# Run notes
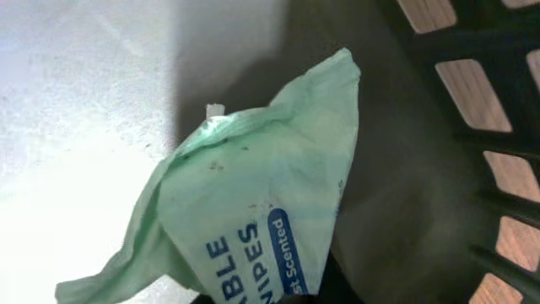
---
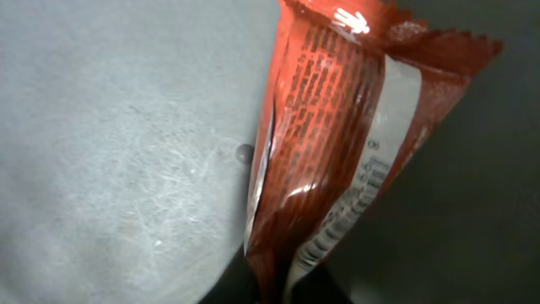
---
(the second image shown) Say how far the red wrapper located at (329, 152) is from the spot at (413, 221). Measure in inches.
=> The 3D distance between the red wrapper located at (329, 152) and the spot at (413, 221) comes to 1.8 inches.
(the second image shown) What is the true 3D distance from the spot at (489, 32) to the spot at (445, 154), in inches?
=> Between the spot at (489, 32) and the spot at (445, 154), the distance is 1.5 inches.
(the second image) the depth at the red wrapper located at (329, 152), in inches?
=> The red wrapper located at (329, 152) lies at roughly 2.9 inches from the camera.
